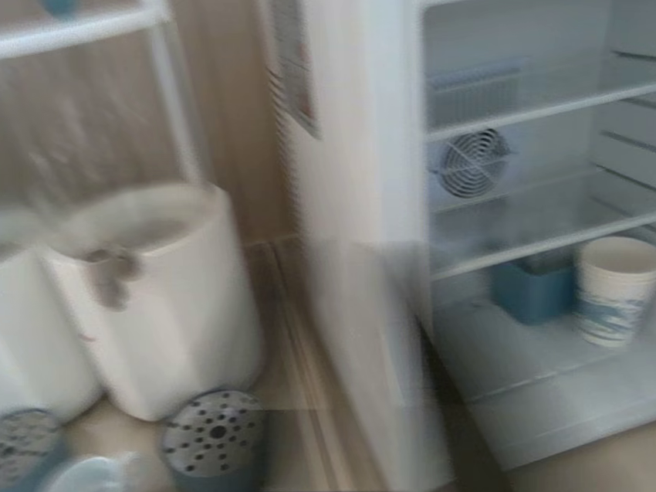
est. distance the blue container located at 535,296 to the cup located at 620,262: 9 centimeters
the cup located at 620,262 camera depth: 51 centimeters
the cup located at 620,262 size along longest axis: 12 centimeters
